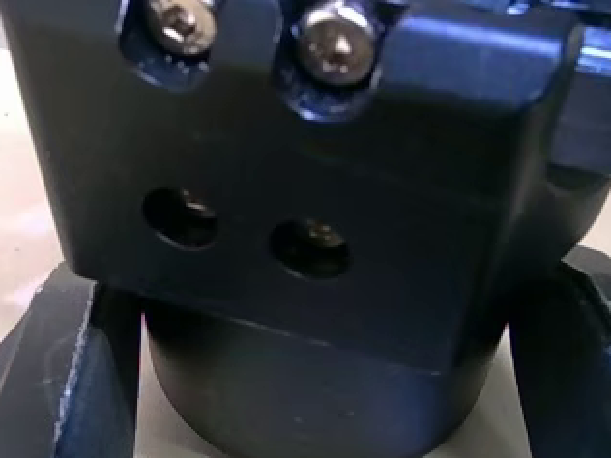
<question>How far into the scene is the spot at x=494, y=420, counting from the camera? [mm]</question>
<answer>The depth is 99 mm.</answer>
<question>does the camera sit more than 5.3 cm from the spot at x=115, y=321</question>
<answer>yes</answer>
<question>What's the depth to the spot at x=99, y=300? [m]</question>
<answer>Looks like 0.073 m.</answer>
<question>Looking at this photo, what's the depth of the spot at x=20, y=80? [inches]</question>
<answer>About 2.2 in from the camera.</answer>
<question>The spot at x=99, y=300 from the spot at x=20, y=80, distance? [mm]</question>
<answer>25 mm</answer>
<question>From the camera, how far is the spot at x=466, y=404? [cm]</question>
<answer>About 9.2 cm from the camera.</answer>
